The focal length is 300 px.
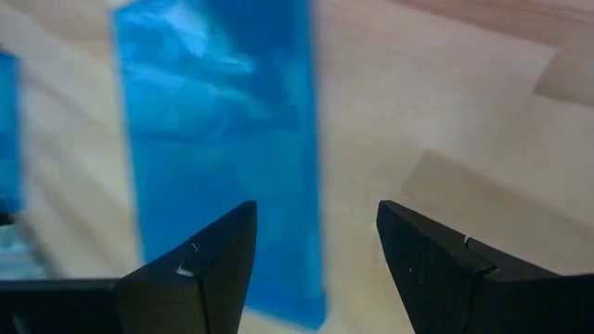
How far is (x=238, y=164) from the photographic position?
0.176 m

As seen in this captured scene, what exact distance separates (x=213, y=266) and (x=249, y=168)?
110mm

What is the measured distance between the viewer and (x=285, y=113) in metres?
0.153

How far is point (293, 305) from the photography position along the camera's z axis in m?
0.169

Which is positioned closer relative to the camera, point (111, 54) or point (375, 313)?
point (375, 313)

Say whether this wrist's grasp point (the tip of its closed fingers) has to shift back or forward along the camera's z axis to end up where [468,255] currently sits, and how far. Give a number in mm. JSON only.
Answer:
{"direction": "back", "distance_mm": 44}

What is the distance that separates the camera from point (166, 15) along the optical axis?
0.192 metres

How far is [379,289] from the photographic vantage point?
140 millimetres

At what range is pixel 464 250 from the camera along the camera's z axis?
2.65 inches

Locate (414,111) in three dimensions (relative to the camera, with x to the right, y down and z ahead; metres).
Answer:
(0.047, -0.023, 0.120)

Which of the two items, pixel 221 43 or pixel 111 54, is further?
pixel 111 54

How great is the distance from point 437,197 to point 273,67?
0.099m

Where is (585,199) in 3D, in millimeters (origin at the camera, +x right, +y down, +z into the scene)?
(94, 10, 97)

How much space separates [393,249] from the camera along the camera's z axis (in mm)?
93

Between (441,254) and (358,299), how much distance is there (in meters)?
0.090

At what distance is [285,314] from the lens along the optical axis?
0.173 meters

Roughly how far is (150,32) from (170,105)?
52 millimetres

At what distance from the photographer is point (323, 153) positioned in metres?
0.145

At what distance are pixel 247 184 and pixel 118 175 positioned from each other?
147mm

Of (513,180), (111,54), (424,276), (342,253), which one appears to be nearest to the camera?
(424,276)

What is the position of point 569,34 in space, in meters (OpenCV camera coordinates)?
(0.085, -0.041, 0.093)

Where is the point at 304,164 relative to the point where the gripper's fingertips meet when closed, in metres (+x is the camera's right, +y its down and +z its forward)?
(-0.006, -0.020, 0.042)

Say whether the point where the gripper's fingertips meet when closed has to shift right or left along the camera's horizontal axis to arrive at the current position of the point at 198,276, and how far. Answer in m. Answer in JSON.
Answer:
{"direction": "left", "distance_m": 0.030}

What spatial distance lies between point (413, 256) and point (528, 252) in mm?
58

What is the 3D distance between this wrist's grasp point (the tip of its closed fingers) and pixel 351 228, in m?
0.039

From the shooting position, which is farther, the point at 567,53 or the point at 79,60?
the point at 79,60

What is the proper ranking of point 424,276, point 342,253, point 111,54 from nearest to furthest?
point 424,276
point 342,253
point 111,54
